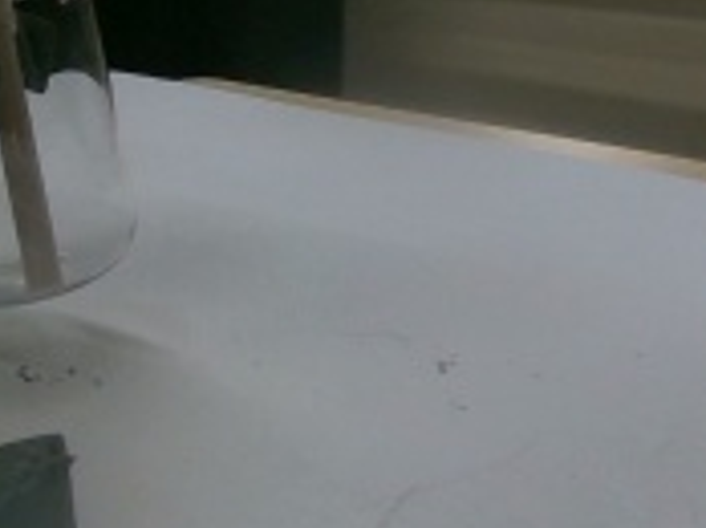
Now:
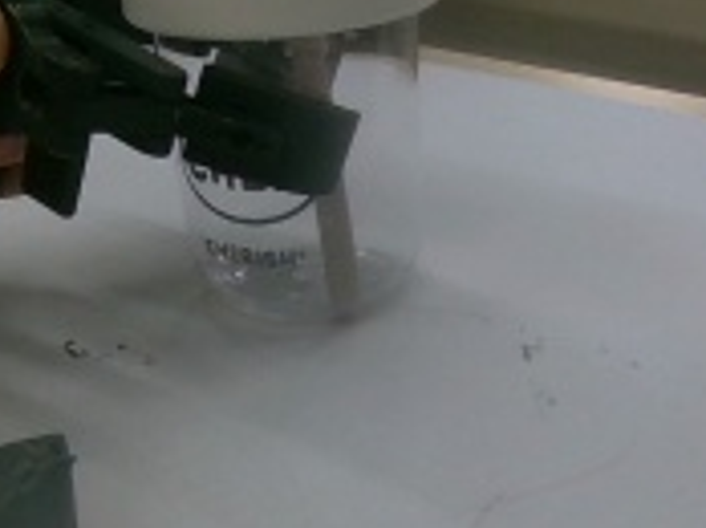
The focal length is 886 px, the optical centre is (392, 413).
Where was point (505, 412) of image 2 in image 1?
[418, 417]
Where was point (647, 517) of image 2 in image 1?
[541, 501]
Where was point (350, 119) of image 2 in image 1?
moved
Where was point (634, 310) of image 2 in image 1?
[538, 329]
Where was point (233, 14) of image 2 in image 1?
moved
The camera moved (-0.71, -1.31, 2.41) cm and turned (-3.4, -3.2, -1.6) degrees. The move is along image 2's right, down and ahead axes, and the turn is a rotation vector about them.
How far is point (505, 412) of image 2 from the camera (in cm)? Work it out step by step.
Same point in image 1: (418, 417)
Lens distortion: small
Without the rotation = (418, 417) rotated by (3.4, 3.2, 1.6) degrees = (468, 366)
Disparity in y = 366 - 412 = -46 px
Pixels from centre = 366 - 413 = -47 px
Depth = (focal length * move down - pixels from centre * move ahead) / disparity = (886 * (-1.31) - (-47) * 2.41) / (-46) = (-1160.66 - (-113.27)) / (-46) = -1047.39 / (-46) = 22.8 cm
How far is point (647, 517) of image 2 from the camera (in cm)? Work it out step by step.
Same point in image 1: (541, 501)
Lens distortion: small
Without the rotation = (541, 501) rotated by (3.4, 3.2, 1.6) degrees = (590, 454)
Disparity in y = 454 - 517 = -63 px
Pixels from centre = 454 - 413 = 41 px
Depth = (focal length * move down - pixels from centre * move ahead) / disparity = (886 * (-1.31) - 41 * 2.41) / (-63) = (-1160.66 - 98.81) / (-63) = -1259.47 / (-63) = 20.0 cm
